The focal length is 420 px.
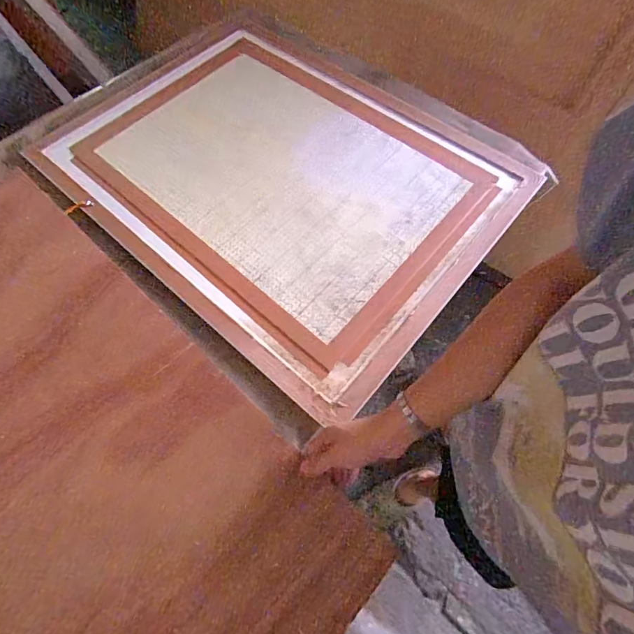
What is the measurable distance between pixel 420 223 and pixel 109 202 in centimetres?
59.7

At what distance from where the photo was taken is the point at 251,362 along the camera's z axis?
65.6 centimetres

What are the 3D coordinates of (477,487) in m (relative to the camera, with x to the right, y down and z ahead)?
(0.187, 0.197, 0.515)

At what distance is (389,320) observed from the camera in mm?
694

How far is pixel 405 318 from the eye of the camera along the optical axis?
2.261 feet

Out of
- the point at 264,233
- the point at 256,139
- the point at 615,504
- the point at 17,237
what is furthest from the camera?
the point at 256,139

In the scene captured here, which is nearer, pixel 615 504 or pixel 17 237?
pixel 615 504

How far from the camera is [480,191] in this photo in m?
0.81

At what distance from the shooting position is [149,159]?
0.82m

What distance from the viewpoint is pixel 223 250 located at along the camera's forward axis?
738 millimetres

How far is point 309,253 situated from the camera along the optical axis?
2.431 ft

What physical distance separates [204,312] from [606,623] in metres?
0.58

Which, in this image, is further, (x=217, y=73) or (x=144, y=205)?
(x=217, y=73)

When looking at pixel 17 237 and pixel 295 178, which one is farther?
pixel 295 178

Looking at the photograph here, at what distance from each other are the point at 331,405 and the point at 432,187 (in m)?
0.47

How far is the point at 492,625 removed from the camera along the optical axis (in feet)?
3.90

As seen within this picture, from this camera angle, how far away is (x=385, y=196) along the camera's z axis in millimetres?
794

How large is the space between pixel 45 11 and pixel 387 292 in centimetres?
146.7

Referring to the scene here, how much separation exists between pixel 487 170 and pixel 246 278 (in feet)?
1.73

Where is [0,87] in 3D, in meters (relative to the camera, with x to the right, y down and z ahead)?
(-0.969, -0.705, 1.201)

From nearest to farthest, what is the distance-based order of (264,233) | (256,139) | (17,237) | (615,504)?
(615,504)
(17,237)
(264,233)
(256,139)

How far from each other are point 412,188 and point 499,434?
20.25 inches

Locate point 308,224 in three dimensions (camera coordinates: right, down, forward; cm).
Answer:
(-1.6, -17.5, 76.5)
